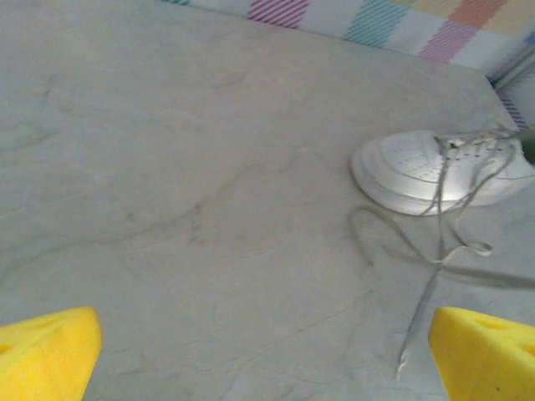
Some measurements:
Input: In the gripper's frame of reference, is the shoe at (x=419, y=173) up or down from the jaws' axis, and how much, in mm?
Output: down: 68
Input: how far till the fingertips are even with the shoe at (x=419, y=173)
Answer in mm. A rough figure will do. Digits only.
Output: 295
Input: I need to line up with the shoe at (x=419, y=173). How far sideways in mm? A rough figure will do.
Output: right: 186
